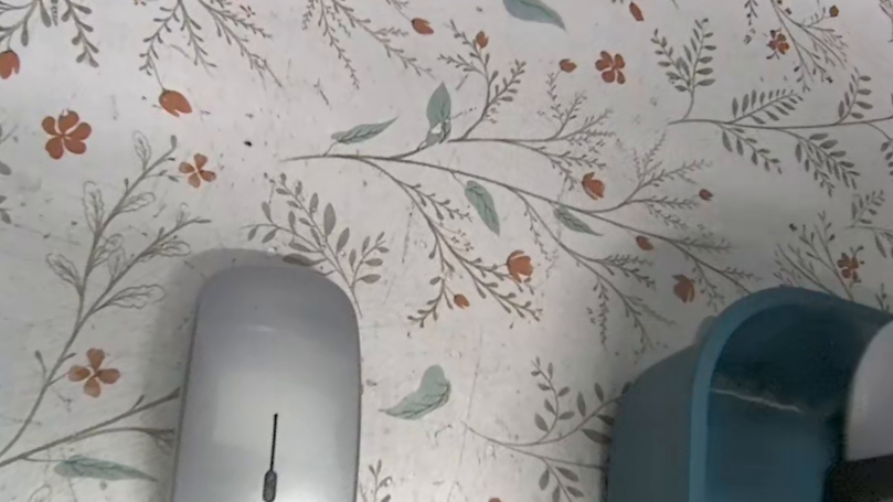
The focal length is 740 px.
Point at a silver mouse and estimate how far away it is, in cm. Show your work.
Location: (268, 429)
Endpoints: (176, 445), (357, 459)
Apparent span = sqrt((357 - 176)**2 + (459 - 445)**2) = 182 px
True span ~ 5.4 cm
Distance = focal length * true span / apparent span = 740 * 5.4 / 182 = 22.0 cm
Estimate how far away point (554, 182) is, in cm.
31.3
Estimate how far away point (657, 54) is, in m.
0.351
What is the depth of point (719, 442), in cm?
29.6
